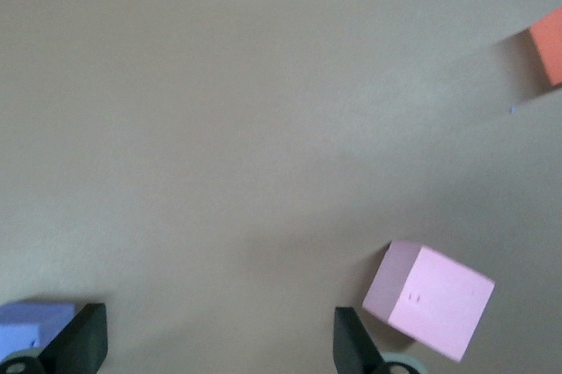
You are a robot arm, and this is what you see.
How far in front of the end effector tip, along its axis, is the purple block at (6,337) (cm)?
10.8
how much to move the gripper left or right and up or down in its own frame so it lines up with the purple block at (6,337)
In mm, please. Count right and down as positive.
-162, 61
